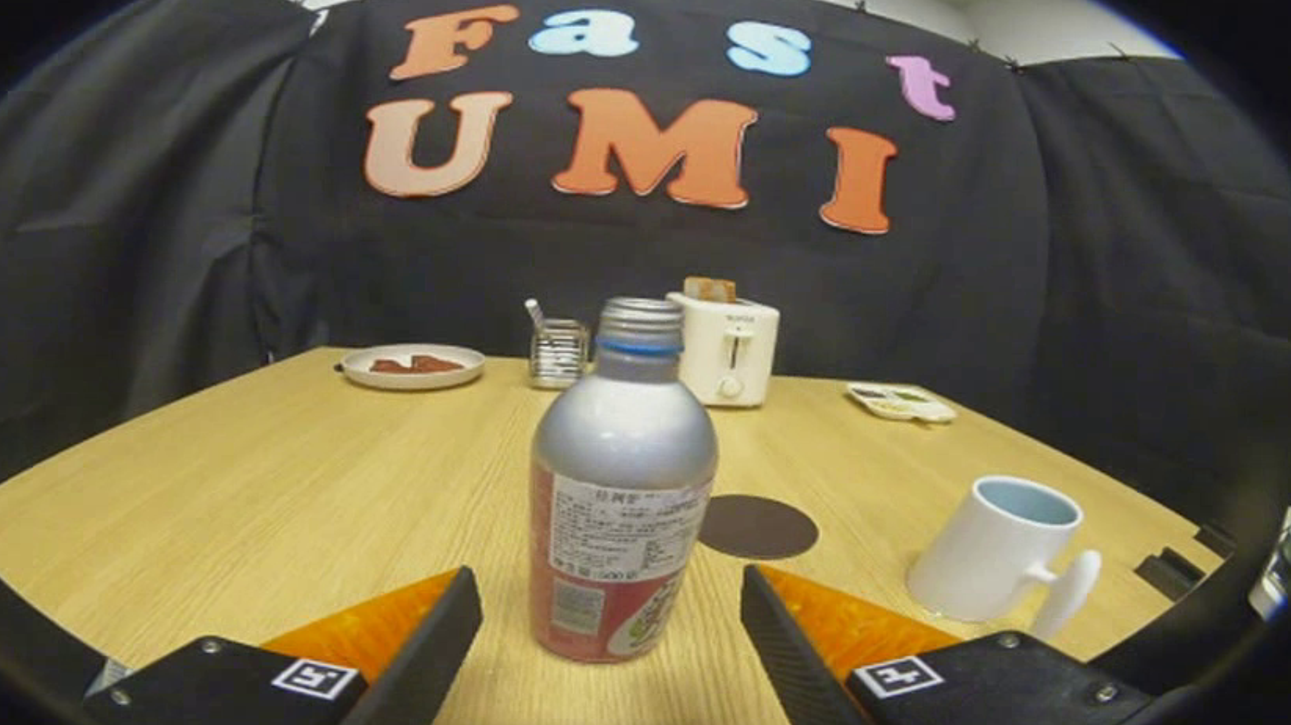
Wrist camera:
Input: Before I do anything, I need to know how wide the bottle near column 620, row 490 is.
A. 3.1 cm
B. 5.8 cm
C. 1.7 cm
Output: B
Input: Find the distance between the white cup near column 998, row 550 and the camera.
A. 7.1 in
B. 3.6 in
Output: A
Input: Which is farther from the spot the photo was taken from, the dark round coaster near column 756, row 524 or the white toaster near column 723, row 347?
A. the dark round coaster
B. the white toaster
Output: B
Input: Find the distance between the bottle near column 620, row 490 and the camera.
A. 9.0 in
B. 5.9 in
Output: B
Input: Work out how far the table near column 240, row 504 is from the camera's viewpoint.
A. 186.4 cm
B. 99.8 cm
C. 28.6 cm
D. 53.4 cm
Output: C
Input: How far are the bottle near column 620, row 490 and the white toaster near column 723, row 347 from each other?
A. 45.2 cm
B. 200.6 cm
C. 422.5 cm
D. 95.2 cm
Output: A
